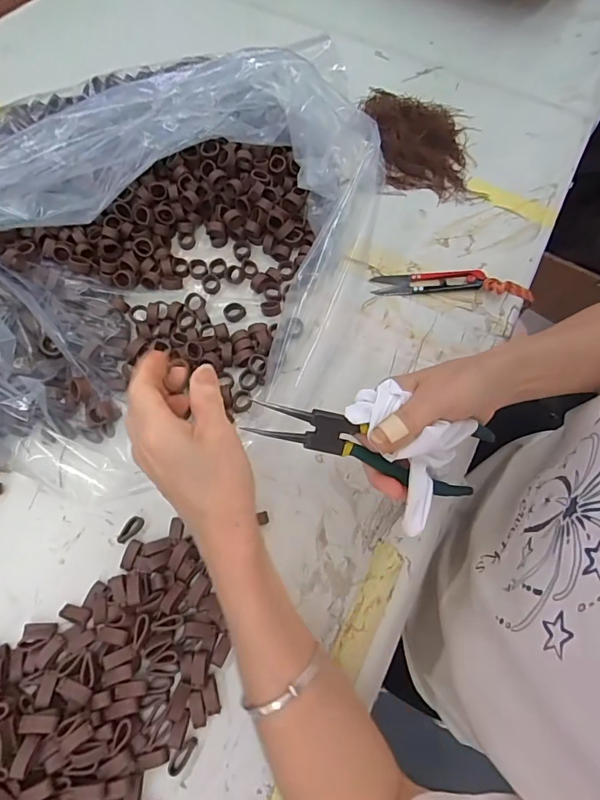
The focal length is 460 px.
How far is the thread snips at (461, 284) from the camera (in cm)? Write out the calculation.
Edge pixels: (370, 280), (529, 289)
Physical span ≈ 15.1 cm
Apparent span = √((529 - 370)² + (289 - 280)²) = 159 px
Depth = focal length × physical span / apparent span = 460 × 15.1 / 159 = 43.7 cm
